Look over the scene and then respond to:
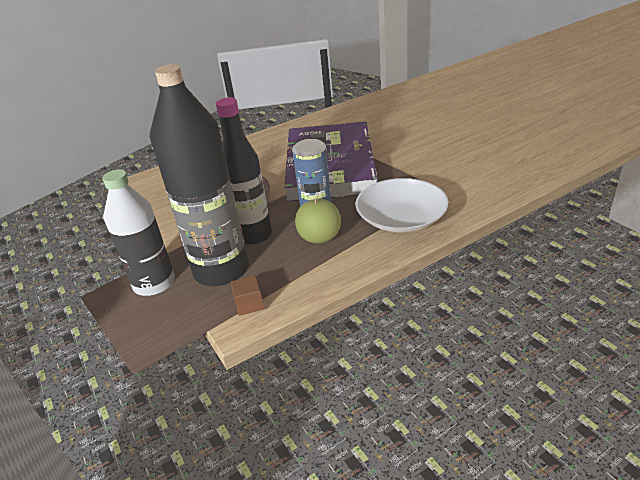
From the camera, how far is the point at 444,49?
355.0cm

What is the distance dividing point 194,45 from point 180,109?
10.114 feet

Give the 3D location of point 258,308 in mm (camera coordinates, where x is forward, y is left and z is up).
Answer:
(743, 85, -94)

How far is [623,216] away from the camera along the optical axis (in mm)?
2309

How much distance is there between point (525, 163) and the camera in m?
0.997

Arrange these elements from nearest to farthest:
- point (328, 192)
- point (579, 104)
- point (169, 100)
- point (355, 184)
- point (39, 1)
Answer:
point (169, 100)
point (328, 192)
point (355, 184)
point (579, 104)
point (39, 1)

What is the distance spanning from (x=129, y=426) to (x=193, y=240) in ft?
4.087

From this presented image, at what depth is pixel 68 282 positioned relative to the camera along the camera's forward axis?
7.819 ft

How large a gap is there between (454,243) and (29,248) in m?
2.416

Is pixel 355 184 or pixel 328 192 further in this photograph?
pixel 355 184

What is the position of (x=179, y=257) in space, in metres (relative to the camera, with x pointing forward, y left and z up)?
(0.864, 0.225, -0.028)

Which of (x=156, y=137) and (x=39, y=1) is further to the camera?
(x=39, y=1)

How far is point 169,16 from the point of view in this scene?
3.263 m

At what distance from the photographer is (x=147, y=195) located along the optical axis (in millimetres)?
1038

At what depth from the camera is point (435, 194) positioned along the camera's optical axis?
0.897 m

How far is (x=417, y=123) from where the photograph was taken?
1174 millimetres

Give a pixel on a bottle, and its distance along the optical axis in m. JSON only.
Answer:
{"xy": [136, 236], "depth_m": 0.735}

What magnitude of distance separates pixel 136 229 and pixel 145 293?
0.371 feet
